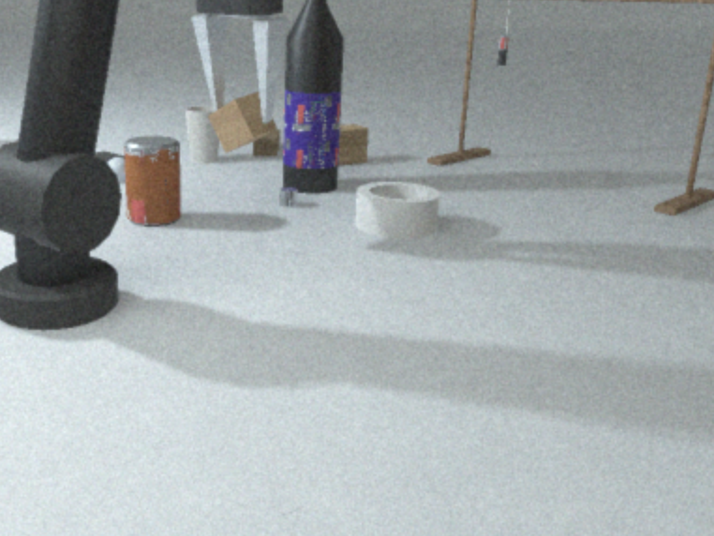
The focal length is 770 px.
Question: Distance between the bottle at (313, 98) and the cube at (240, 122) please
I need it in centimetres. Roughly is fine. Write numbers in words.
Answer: twenty-seven centimetres

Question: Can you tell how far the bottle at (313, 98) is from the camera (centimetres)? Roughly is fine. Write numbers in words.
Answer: one hundred fifteen centimetres

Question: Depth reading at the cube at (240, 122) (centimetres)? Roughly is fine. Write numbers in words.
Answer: ninety centimetres

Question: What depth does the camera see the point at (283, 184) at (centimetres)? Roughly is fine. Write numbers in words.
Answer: one hundred twenty-two centimetres

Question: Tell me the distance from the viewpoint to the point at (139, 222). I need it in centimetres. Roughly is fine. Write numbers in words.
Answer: one hundred centimetres

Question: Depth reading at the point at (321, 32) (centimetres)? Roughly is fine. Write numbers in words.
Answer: one hundred twelve centimetres

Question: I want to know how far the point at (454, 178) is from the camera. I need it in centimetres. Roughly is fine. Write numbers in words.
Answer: one hundred thirty-four centimetres

